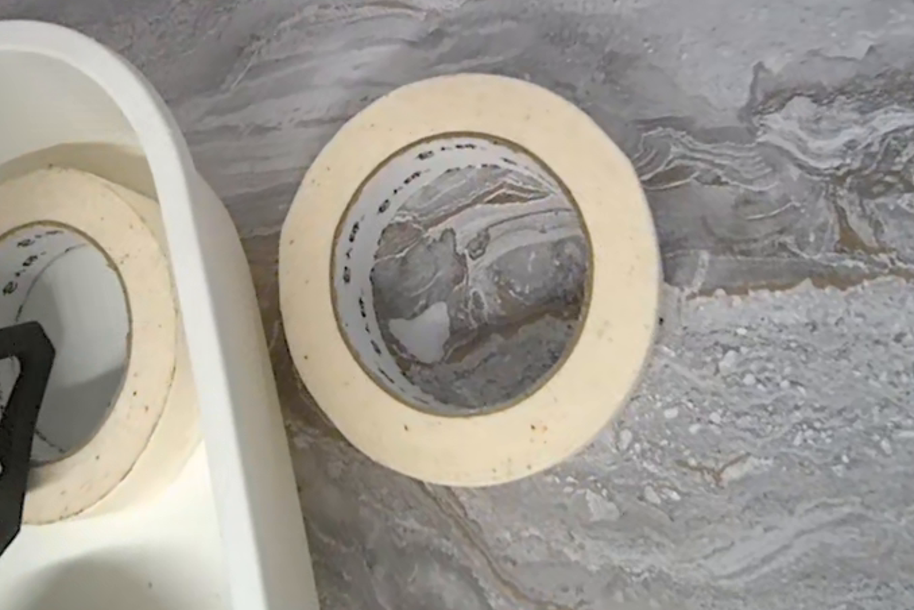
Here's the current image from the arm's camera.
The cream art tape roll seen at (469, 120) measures 11.5cm across.
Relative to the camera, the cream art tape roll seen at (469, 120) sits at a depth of 27.9cm.
